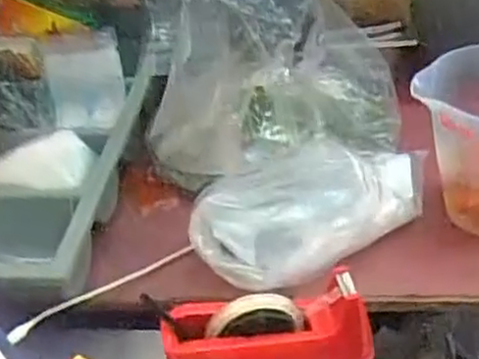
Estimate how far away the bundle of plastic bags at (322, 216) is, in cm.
80.4
